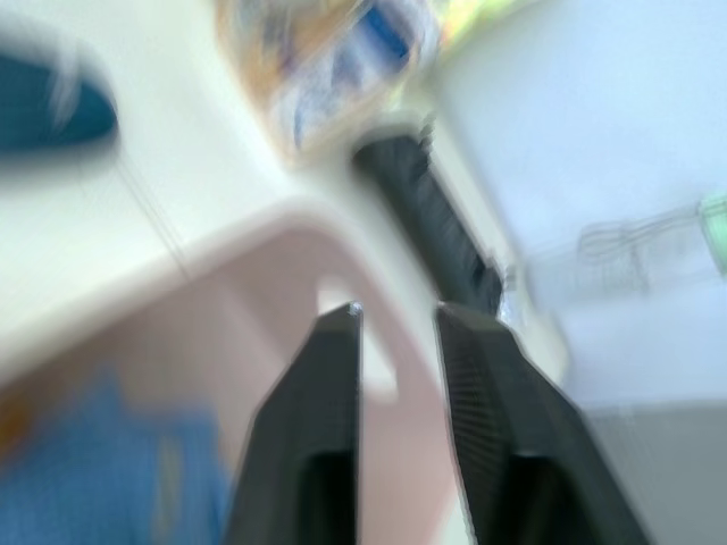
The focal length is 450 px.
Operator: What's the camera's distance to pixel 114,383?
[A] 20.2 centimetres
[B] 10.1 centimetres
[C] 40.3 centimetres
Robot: A
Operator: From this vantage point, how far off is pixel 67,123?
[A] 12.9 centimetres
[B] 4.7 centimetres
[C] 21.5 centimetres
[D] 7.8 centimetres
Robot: C
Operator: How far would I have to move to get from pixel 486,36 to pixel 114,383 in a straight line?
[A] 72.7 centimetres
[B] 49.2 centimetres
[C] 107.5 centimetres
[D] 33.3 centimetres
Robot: B
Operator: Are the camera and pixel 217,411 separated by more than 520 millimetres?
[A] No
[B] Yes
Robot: A
